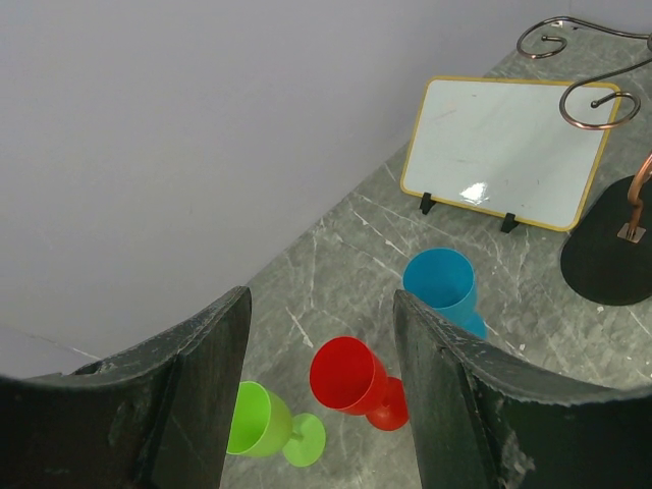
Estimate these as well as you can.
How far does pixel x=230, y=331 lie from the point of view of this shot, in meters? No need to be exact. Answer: 0.13 meters.
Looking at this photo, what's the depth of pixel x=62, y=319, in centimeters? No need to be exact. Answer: 66 centimeters.
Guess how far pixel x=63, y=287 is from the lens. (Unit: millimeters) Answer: 629 millimeters.
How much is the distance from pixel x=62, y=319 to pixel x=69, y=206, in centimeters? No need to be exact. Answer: 21 centimeters.
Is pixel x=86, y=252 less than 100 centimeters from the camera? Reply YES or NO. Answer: YES.
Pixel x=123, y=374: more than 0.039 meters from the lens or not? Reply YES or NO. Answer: YES.
